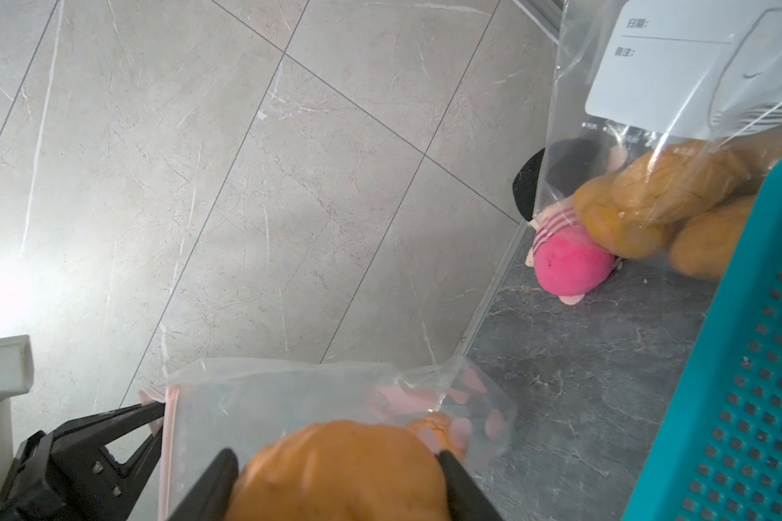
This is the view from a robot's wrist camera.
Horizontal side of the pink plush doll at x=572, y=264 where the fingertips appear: left
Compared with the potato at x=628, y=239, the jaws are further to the left in the image.
